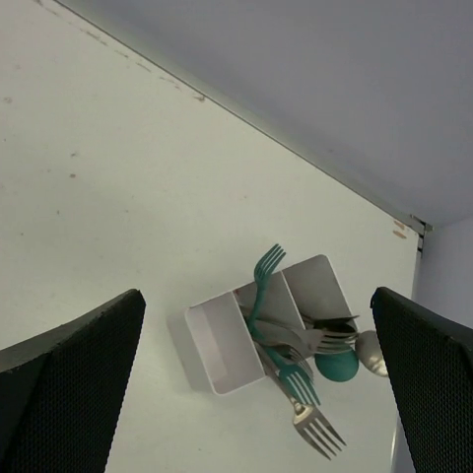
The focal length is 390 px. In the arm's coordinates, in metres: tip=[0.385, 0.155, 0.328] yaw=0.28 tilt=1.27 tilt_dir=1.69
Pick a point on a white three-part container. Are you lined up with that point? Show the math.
White three-part container: at (211, 337)
Going straight down, the gripper lands at: (126, 350)
Offset right in the picture ~ 0.094 m
Offset up in the picture ~ 0.019 m
Picture right, in the arm's axes = (cos(yaw), sin(yaw)) = (cos(0.28), sin(0.28)) = (0.961, 0.276)
Picture up, in the arm's axes = (-sin(yaw), cos(yaw)) = (-0.276, 0.961)
Move = offset right * picture right + offset up * picture up = 0.094 * (0.961, 0.276) + 0.019 * (-0.276, 0.961) = (0.085, 0.044) m
New position = tip + move = (0.385, 0.155) + (0.085, 0.044) = (0.470, 0.199) m
Length of the move = sqrt(0.085**2 + 0.044**2) = 0.096 m
Lined up (within 0.02 m)? 0.096 >= 0.02, so no
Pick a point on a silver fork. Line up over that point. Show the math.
Silver fork: at (311, 424)
Going straight down, the gripper lands at: (126, 350)
Offset right in the picture ~ 0.142 m
Offset up in the picture ~ -0.067 m
Picture right, in the arm's axes = (cos(yaw), sin(yaw)) = (cos(0.28), sin(0.28)) = (0.961, 0.276)
Picture up, in the arm's axes = (-sin(yaw), cos(yaw)) = (-0.276, 0.961)
Move = offset right * picture right + offset up * picture up = 0.142 * (0.961, 0.276) + (-0.067) * (-0.276, 0.961) = (0.155, -0.025) m
New position = tip + move = (0.385, 0.155) + (0.155, -0.025) = (0.540, 0.130) m
Length of the move = sqrt(0.155**2 + (-0.025)**2) = 0.157 m
Lined up before moving (within 0.02 m)? 0.157 >= 0.02, so no
